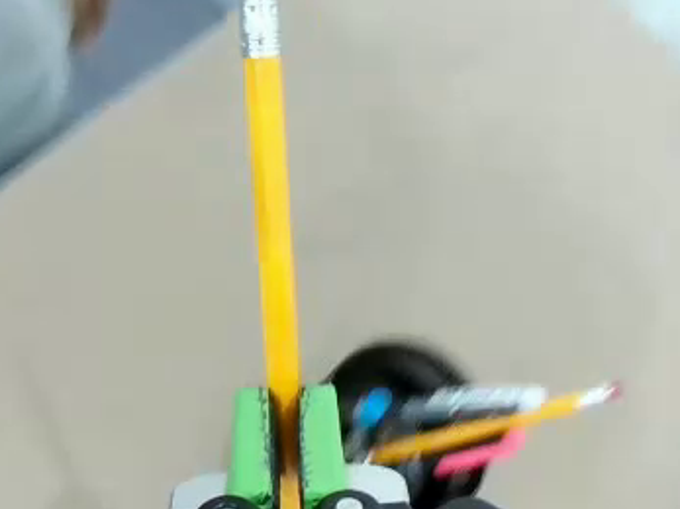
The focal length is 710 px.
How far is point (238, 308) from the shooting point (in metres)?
0.392

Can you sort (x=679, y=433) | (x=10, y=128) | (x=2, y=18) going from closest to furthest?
1. (x=2, y=18)
2. (x=10, y=128)
3. (x=679, y=433)

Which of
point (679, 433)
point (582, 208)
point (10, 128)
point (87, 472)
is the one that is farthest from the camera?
point (582, 208)

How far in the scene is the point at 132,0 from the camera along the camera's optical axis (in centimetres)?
163.4

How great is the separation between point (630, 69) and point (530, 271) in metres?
0.298

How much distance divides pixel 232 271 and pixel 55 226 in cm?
10.3

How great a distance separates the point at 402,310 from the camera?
17.08 inches

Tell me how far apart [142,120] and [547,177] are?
30.6 centimetres

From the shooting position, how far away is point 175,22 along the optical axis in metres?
1.662

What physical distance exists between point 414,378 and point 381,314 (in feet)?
0.375

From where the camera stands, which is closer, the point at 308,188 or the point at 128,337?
the point at 128,337

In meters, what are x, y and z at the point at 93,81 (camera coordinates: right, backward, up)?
(-0.555, -1.511, 0.395)

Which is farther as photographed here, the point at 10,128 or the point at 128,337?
the point at 10,128

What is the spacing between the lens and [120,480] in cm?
32.9

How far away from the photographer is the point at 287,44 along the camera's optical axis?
19.12 inches

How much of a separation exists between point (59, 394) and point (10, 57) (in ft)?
0.720

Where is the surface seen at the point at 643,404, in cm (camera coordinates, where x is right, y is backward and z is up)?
(22.4, -48.1, -10.9)

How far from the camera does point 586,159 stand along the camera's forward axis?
563mm

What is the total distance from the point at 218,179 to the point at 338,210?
0.078 metres

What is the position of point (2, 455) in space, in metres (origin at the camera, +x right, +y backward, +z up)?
(-0.162, -0.310, -0.100)

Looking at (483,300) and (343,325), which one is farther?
(483,300)

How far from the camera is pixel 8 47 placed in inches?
15.66

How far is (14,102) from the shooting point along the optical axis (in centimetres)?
43.4
